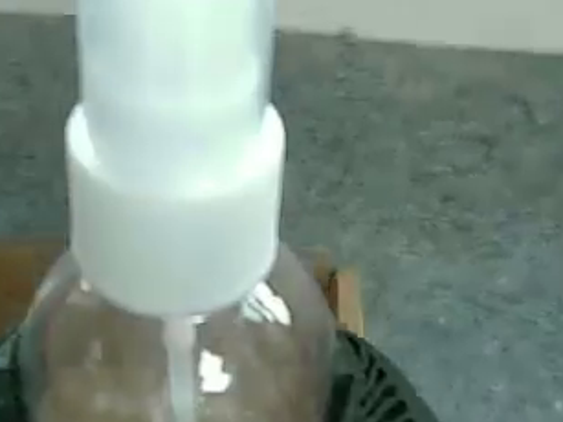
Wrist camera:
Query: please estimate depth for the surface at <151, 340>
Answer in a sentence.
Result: In this image, the depth of the surface at <151, 340> is roughly 95 millimetres.
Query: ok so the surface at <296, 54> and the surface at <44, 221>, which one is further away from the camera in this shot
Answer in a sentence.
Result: Out of the surface at <296, 54> and the surface at <44, 221>, the one further from the camera is the surface at <296, 54>.
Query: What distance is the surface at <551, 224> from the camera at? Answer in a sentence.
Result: The distance between the lens and the surface at <551, 224> is 299 millimetres.
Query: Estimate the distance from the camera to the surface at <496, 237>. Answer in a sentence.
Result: Relative to the camera, the surface at <496, 237> sits at a depth of 294 millimetres.
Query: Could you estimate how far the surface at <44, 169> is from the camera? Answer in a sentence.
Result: The surface at <44, 169> appears at a camera distance of 307 millimetres.
